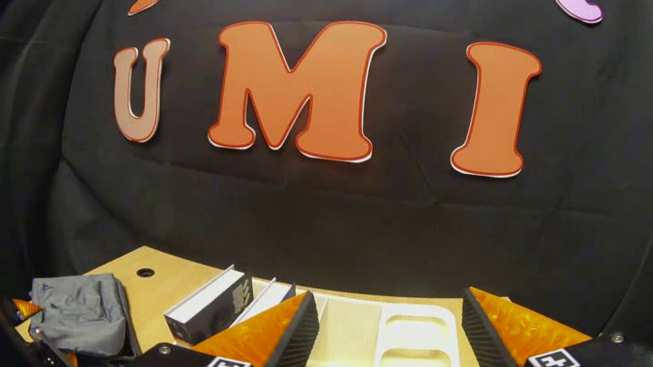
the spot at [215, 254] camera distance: 77.1 cm
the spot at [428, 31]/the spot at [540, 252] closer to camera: the spot at [428, 31]
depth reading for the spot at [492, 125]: 49.6 cm
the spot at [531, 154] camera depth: 49.6 cm
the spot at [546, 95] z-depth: 45.0 cm
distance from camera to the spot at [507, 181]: 52.6 cm
